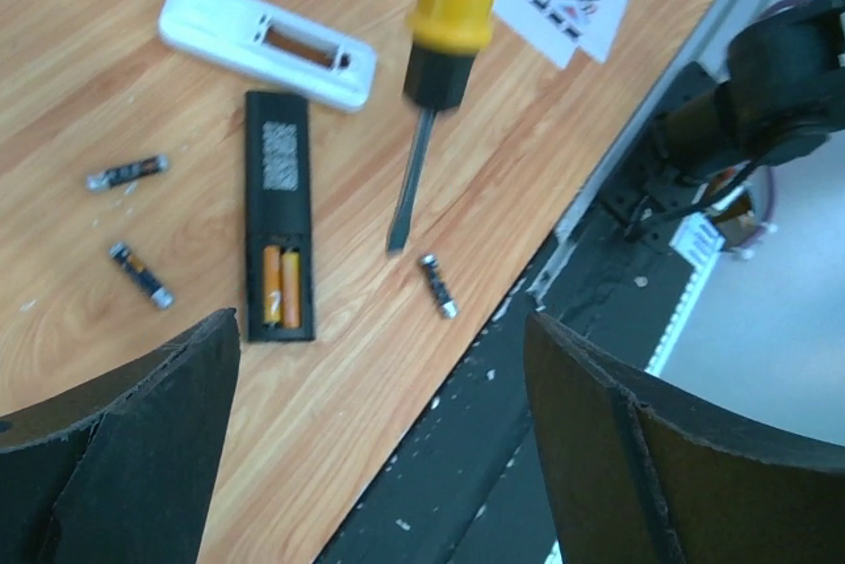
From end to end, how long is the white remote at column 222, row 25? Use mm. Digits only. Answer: 131
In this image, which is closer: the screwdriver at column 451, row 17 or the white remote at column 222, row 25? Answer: screwdriver
